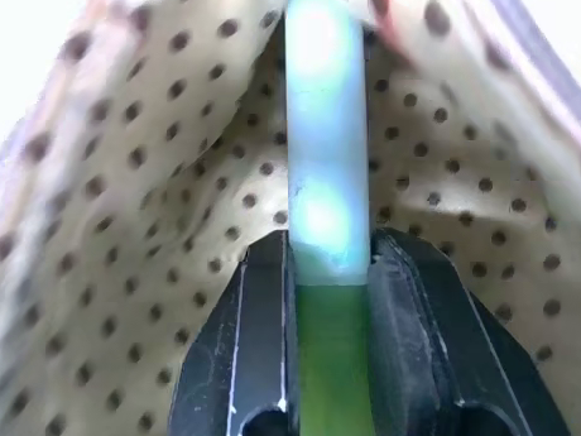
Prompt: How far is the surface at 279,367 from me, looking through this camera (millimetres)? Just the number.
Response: 61

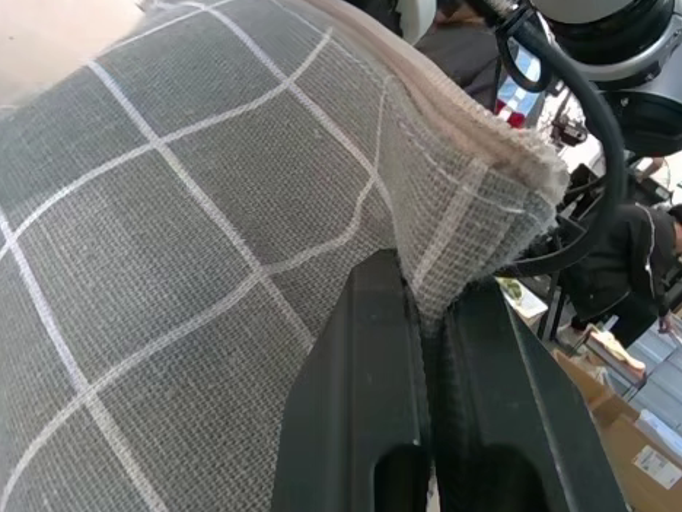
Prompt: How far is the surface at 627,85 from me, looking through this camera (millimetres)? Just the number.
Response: 296

